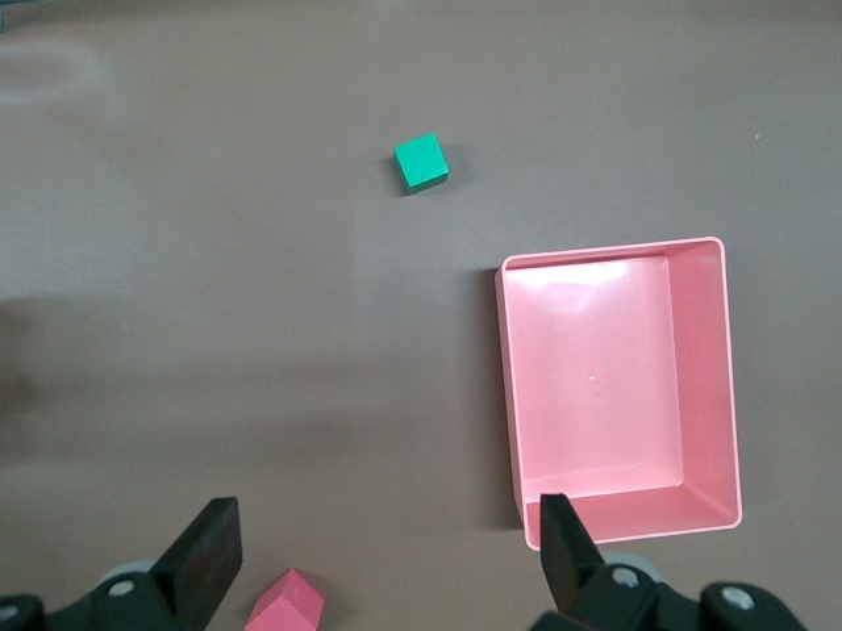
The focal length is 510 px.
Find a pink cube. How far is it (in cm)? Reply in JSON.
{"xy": [291, 605], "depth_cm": 58.6}
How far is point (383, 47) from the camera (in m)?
0.618
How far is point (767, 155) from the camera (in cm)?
63.7
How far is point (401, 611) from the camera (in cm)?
65.8
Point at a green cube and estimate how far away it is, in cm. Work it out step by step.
Location: (422, 164)
Edges: (412, 139), (430, 186)
Apparent size = sqrt((430 - 412)**2 + (186 - 139)**2) = 50 px
Real size ~ 5.5 cm
Distance from the camera = focal length * real size / apparent size = 510 * 5.5 / 50 = 56.1 cm
